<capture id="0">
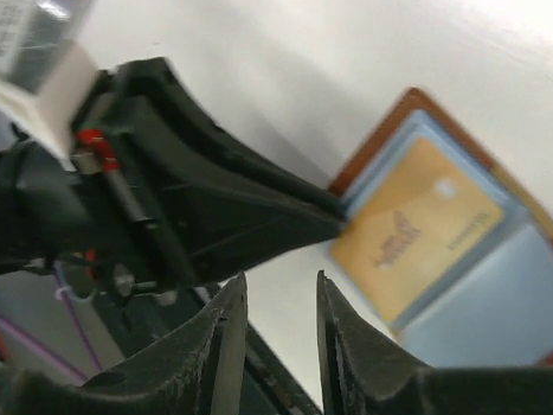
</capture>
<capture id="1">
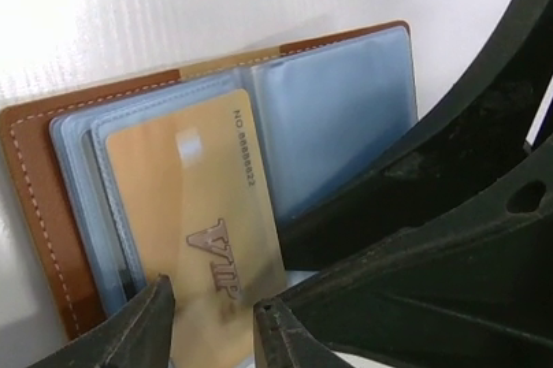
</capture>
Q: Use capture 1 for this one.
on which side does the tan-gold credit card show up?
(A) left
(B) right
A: (A) left
